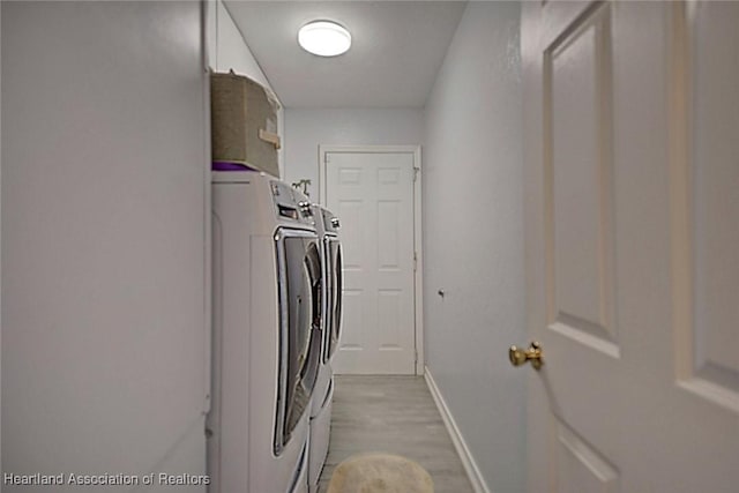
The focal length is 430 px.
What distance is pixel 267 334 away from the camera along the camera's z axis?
118cm

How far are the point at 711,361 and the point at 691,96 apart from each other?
0.31 meters

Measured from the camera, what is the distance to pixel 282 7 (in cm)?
232

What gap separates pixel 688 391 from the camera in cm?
52

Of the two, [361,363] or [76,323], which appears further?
[361,363]

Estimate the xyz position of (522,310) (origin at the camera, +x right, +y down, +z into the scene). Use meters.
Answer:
(0.53, 0.22, 1.50)

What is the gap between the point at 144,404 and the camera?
73 centimetres

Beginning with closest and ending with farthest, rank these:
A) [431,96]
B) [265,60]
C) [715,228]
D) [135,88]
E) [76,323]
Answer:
1. [715,228]
2. [76,323]
3. [135,88]
4. [265,60]
5. [431,96]

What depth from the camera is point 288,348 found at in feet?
4.17

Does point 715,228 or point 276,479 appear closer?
point 715,228

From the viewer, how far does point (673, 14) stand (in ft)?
1.76

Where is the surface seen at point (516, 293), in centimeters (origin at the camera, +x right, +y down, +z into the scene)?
(53, 17, 155)

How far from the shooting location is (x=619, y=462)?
0.65m

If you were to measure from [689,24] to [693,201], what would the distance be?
21cm

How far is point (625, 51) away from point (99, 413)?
3.03 feet

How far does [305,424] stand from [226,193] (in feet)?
3.16

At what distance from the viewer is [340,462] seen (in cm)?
241

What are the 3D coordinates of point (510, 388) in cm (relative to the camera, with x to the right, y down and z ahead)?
(53, 53, 161)

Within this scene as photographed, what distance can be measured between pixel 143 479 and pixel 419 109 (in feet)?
12.5

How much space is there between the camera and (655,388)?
57cm

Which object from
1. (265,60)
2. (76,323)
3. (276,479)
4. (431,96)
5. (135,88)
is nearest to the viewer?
(76,323)

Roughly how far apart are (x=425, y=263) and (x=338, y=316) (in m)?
1.58

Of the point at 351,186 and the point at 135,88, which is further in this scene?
the point at 351,186
